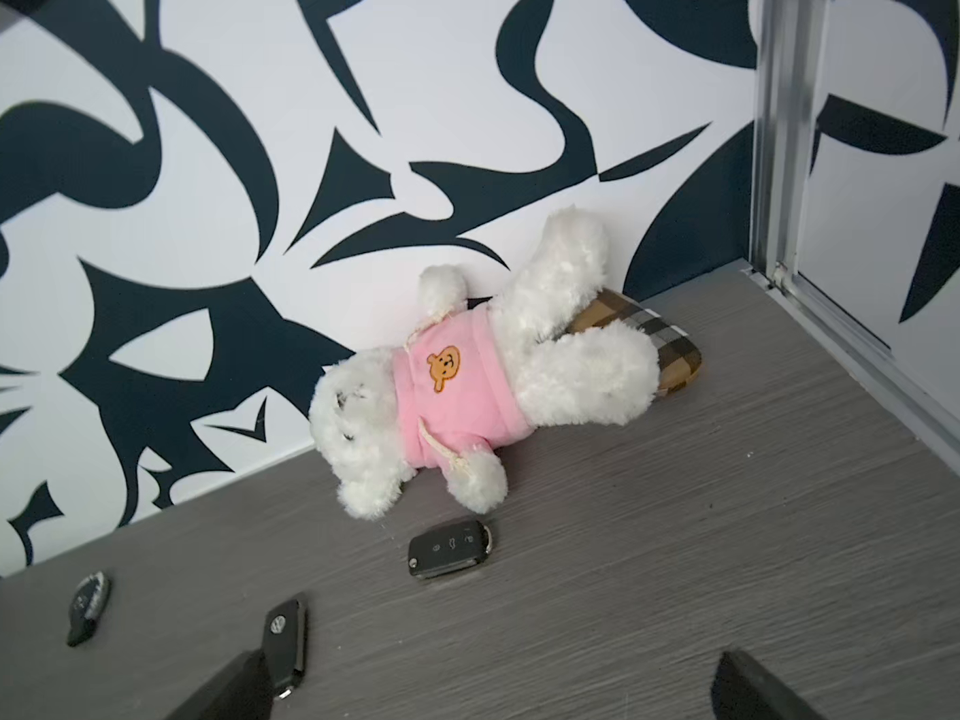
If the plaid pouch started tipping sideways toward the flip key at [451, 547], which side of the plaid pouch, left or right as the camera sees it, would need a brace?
Left.

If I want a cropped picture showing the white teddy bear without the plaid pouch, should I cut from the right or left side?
Right.

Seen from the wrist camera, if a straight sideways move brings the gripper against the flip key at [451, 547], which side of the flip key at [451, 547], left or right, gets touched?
Right.

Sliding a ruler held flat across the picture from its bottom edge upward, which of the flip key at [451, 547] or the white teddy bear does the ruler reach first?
The flip key.

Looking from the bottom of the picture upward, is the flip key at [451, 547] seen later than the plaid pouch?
No.

